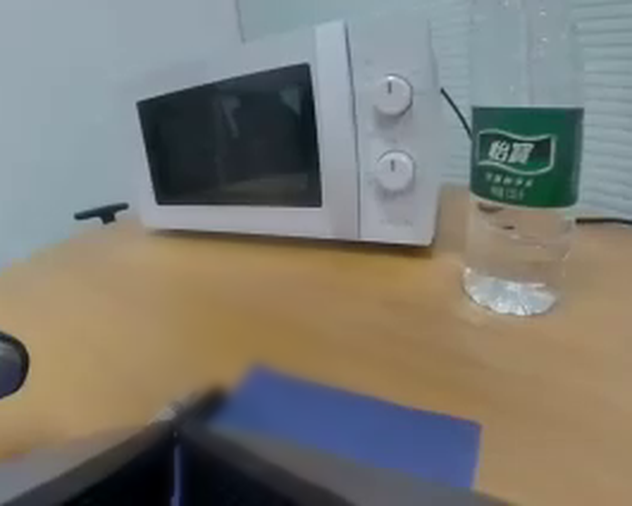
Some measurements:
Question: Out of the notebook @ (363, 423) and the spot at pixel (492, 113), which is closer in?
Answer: notebook @ (363, 423)

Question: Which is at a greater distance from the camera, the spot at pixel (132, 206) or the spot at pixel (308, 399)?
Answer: spot at pixel (132, 206)

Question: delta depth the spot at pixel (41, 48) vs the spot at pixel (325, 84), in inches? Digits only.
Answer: 28.1

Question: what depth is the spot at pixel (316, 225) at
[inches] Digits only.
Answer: 17.4

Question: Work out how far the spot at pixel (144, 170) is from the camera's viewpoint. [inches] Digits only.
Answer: 19.5

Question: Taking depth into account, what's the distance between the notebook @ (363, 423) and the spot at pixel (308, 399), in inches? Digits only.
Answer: 1.5

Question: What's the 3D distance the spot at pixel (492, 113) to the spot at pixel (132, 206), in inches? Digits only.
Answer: 62.1

